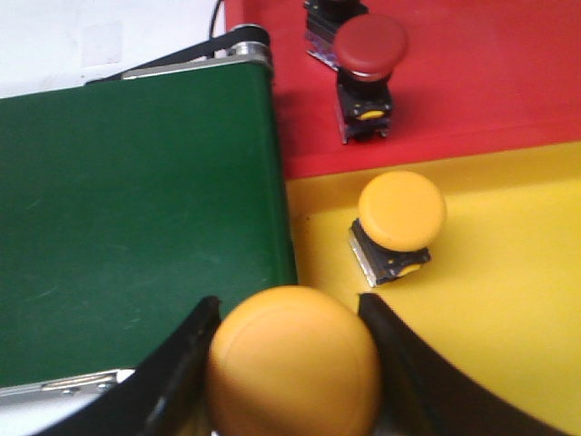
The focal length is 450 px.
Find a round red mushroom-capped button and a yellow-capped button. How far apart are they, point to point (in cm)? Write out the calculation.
Round red mushroom-capped button: pixel (369, 45), depth ~ 23.0 cm
Yellow-capped button: pixel (402, 206), depth ~ 20.0 cm
Gap across the image ~ 8.3 cm
Depth gap = 23.0 - 20.0 = 3.0 cm
Distance = sqrt(gap across the image**2 + depth gap**2) = sqrt(8.3**2 + 3.0**2) = 8.8 cm
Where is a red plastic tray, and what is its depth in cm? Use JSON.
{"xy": [487, 81], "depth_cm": 31.0}
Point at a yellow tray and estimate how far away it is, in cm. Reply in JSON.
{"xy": [495, 300], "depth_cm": 25.3}
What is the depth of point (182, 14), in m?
0.355
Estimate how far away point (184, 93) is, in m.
0.237
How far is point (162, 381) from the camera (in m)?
0.075
